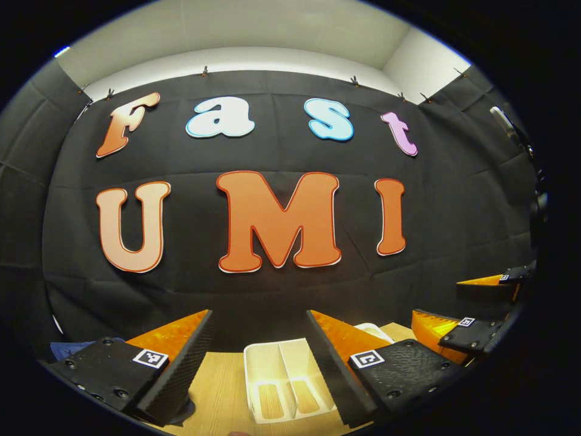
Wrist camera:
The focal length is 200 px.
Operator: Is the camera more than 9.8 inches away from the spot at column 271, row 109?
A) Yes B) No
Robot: A
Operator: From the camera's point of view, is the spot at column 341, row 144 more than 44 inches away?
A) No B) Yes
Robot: A
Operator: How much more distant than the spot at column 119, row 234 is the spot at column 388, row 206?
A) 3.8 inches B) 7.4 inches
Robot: B
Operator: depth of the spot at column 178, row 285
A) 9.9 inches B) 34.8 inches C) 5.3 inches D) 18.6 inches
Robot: D
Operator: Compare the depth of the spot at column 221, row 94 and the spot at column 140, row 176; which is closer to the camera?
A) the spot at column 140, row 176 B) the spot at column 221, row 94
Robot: A
